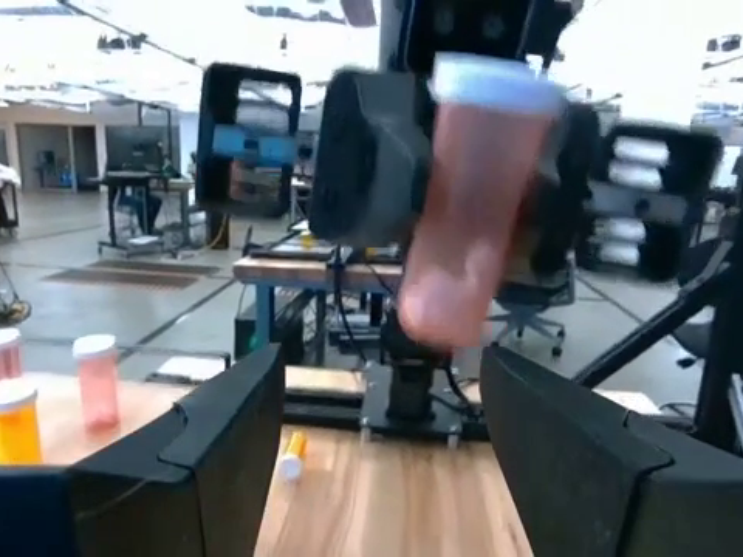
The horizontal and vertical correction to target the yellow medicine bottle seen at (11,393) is 8 in left and 4 in down.
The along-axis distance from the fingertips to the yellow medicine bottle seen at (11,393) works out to 5 in.
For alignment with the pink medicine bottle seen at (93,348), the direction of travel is left.
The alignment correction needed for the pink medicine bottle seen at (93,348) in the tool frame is 7 in left and 4 in down.
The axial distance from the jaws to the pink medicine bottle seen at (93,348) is 8 in.
